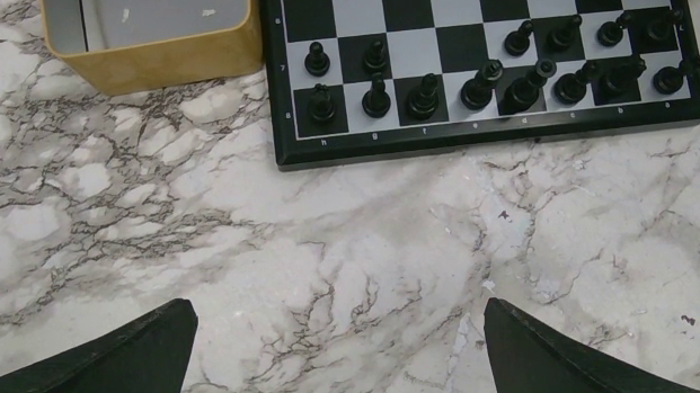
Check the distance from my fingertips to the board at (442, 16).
242 millimeters
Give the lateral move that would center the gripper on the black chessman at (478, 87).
78 millimeters right
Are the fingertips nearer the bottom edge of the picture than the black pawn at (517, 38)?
yes
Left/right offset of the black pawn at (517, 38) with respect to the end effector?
106 millimeters right
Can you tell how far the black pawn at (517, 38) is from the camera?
303 millimeters
